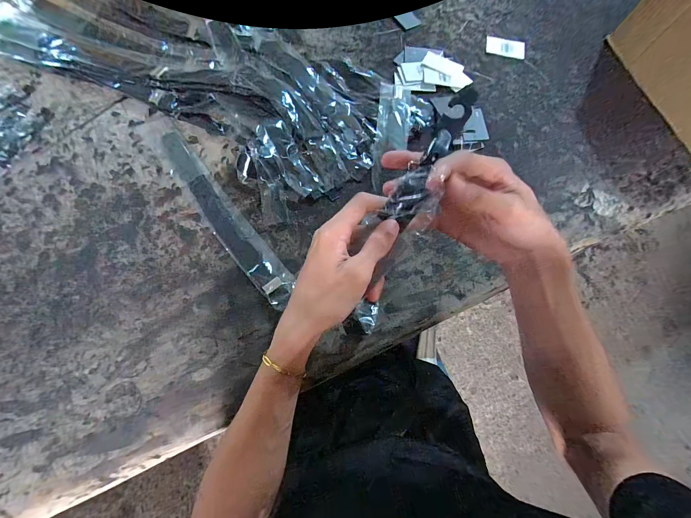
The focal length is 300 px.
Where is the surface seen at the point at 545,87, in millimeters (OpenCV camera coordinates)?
(352, -302, 530)

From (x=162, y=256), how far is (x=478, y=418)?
1181 millimetres

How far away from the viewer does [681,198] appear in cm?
47.9

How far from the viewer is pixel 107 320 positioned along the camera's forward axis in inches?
16.06

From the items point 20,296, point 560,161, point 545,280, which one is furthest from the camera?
point 560,161

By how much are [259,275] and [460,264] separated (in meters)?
0.29

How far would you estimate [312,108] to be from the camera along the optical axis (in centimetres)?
45.9

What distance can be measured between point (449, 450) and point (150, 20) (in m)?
0.81

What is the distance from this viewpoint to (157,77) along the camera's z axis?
1.629 ft

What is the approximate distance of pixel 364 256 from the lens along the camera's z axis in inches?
9.33

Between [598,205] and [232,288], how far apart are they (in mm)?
575

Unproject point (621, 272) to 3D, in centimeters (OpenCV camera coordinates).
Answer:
(111.6, 5.4, 122.0)

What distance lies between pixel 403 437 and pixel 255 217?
36.0cm

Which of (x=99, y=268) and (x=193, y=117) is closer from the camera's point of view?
(x=99, y=268)

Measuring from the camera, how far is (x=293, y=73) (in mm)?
459

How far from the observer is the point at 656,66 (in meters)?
0.65

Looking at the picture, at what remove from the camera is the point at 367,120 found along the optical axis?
472 mm

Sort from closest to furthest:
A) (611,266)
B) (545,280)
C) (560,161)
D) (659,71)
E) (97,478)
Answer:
1. (545,280)
2. (97,478)
3. (560,161)
4. (659,71)
5. (611,266)

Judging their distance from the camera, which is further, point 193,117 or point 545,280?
point 193,117

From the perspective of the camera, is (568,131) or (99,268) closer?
(99,268)

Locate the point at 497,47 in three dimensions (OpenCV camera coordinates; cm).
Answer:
(28.0, -39.0, 55.5)

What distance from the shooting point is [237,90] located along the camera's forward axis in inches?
18.48

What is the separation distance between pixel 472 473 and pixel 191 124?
618mm
